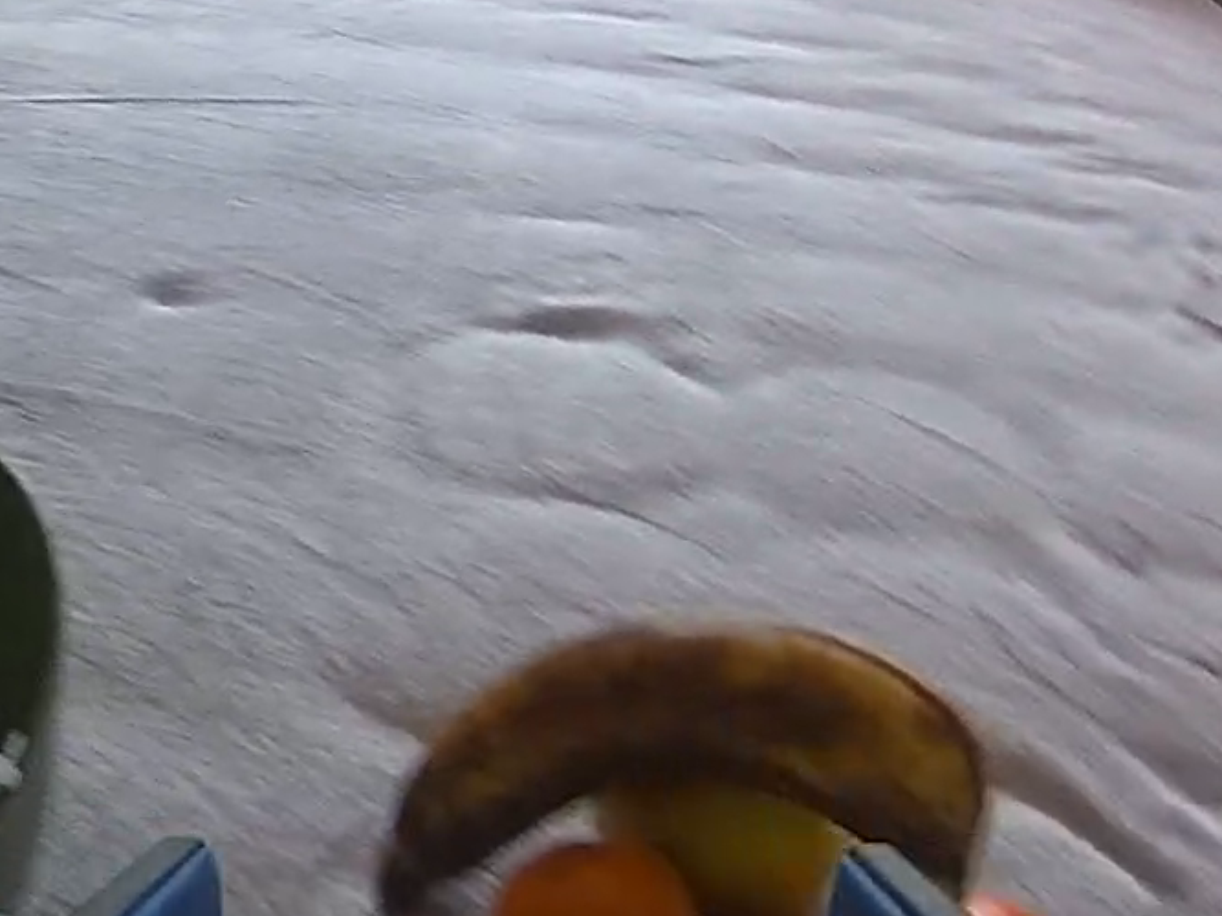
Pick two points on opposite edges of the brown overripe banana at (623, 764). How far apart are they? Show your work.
Physical span: about 13.5 cm
Endpoints: (414, 773), (981, 751)
Span in pixels = sqrt((981 - 414)^2 + (773 - 751)^2) = 567 px
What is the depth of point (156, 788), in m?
0.361
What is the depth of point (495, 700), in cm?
32.6
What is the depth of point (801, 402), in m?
0.547
